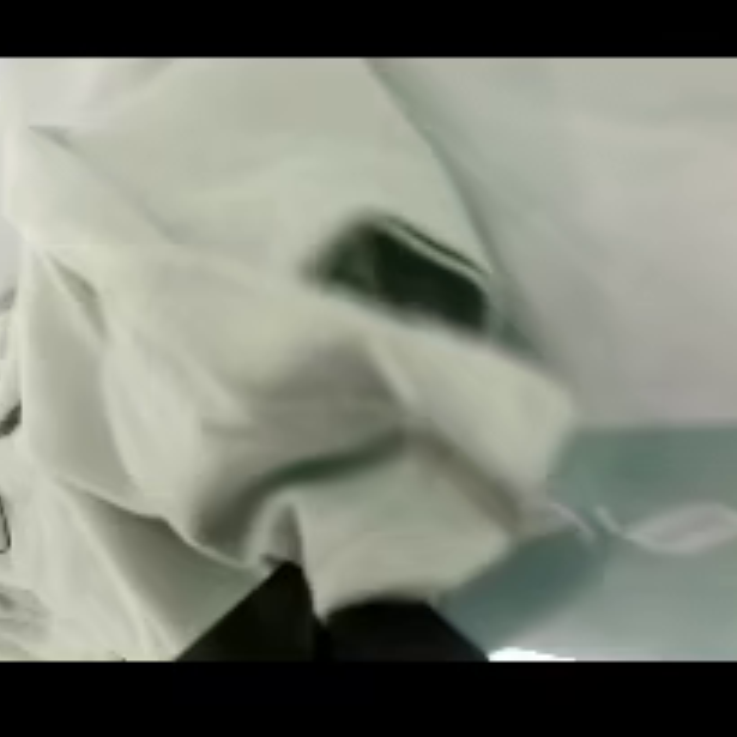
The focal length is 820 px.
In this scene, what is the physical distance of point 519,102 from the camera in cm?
15.8

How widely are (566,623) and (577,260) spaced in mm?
84

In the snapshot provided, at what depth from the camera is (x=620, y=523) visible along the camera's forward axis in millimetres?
170

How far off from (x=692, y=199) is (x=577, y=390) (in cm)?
4.4

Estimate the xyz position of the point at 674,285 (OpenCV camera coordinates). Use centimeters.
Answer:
(5.3, -1.4, 14.7)

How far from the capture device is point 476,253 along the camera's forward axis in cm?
17.4

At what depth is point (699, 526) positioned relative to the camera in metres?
0.157

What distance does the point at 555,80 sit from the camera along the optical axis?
152mm

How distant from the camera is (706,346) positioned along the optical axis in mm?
146

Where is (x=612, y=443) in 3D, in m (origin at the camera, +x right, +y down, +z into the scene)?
(0.048, 0.015, 0.166)

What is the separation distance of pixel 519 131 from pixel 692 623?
0.332 feet

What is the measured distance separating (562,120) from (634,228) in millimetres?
24

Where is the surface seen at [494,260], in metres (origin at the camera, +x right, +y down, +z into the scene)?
(0.026, -0.022, 0.173)

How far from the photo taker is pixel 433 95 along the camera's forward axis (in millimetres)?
171

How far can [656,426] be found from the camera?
0.517ft

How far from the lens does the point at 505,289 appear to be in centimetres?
17.3

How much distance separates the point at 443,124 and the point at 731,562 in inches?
3.99

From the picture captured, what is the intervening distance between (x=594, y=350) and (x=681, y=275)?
23 mm
